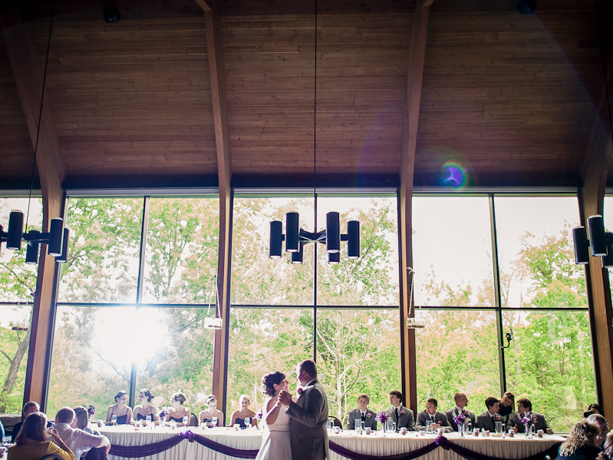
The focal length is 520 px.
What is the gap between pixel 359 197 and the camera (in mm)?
8556

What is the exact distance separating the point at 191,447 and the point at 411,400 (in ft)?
10.6

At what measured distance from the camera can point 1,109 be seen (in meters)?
8.02

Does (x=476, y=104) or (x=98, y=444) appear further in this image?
(x=476, y=104)

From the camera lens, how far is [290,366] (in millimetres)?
8995

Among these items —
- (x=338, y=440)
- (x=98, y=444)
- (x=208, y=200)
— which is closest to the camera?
(x=98, y=444)

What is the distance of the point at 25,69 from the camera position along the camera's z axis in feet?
24.6

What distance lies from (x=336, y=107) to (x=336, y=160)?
890 mm

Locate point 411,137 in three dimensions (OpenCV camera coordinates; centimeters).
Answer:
(152, -133, 746)

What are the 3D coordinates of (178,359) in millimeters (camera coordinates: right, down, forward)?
(-2123, 2149, 8573)

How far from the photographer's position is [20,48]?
24.2ft

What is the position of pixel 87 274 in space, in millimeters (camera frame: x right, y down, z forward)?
(-3643, 739, 8601)

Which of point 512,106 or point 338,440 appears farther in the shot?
point 512,106

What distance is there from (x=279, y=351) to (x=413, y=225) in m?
3.14

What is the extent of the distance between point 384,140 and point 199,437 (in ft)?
16.3

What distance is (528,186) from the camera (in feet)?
26.9

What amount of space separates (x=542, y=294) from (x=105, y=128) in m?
7.36

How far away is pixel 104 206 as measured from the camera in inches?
349

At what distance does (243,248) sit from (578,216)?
5.50 metres

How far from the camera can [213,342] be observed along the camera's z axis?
857 cm

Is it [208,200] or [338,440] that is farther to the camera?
[208,200]

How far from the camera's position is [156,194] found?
862cm

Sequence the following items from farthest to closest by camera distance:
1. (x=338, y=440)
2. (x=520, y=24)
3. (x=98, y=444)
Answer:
1. (x=520, y=24)
2. (x=338, y=440)
3. (x=98, y=444)
